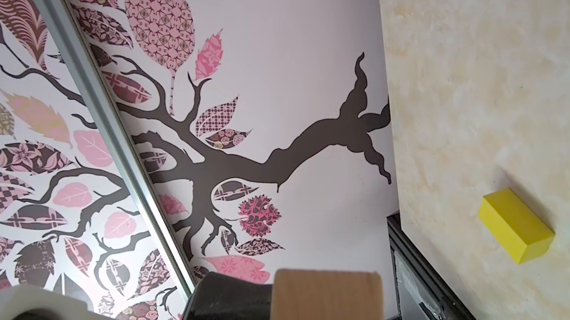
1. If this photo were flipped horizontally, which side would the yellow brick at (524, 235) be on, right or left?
Left
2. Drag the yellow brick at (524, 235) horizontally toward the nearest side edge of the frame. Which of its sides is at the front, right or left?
Right
